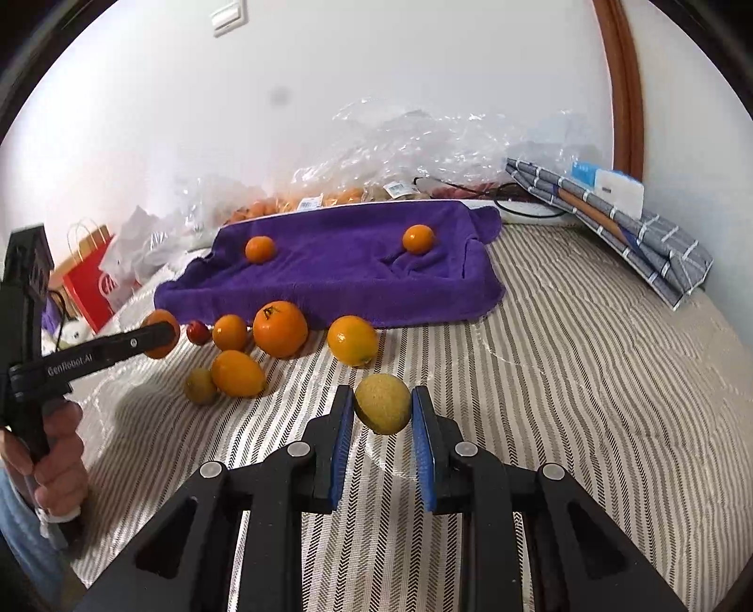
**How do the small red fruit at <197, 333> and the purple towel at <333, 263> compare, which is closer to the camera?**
The small red fruit

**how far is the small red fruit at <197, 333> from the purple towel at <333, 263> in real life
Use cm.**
16.3 cm

